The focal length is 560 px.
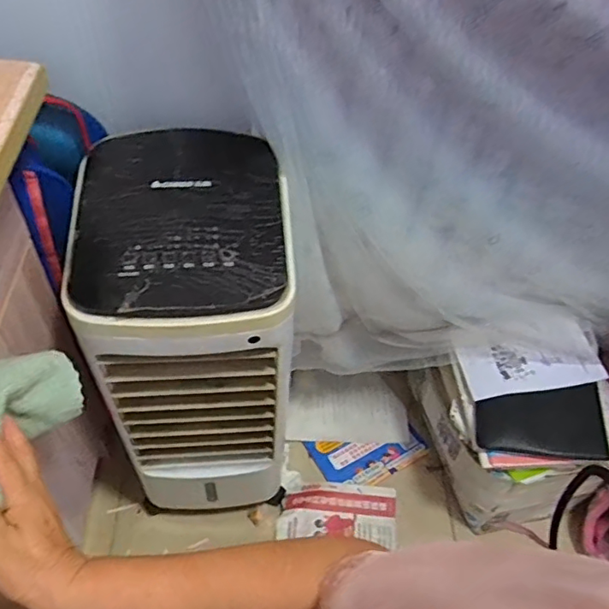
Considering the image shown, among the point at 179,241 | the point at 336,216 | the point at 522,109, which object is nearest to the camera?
the point at 179,241

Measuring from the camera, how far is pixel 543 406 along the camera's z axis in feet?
2.858

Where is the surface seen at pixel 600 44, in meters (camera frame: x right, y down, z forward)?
(0.308, -0.270, 0.617)

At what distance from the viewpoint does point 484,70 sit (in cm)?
63.9

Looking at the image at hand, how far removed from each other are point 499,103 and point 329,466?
680mm

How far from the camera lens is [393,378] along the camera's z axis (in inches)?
45.75

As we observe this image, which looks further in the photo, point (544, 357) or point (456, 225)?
point (544, 357)

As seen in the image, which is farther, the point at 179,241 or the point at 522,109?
the point at 522,109

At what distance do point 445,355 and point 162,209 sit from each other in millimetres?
597

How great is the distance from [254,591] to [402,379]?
79.6cm

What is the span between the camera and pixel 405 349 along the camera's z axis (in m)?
0.988

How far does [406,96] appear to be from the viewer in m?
0.669

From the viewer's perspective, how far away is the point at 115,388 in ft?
2.191

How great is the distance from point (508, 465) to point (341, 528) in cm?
32.3

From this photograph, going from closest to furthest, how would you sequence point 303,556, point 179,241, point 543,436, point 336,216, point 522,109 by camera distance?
point 303,556 < point 179,241 < point 522,109 < point 336,216 < point 543,436

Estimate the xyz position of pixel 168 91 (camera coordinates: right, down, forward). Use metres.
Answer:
(-0.172, -0.265, 0.724)

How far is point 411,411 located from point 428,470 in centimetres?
12.7

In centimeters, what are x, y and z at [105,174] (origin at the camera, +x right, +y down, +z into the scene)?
(-22.5, -14.6, 64.2)

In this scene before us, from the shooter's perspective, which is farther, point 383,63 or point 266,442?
point 266,442

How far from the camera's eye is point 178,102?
726 mm

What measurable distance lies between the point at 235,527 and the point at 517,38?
84.4 centimetres

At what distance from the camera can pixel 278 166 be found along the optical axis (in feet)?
2.233

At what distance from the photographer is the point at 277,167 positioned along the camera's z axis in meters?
0.673
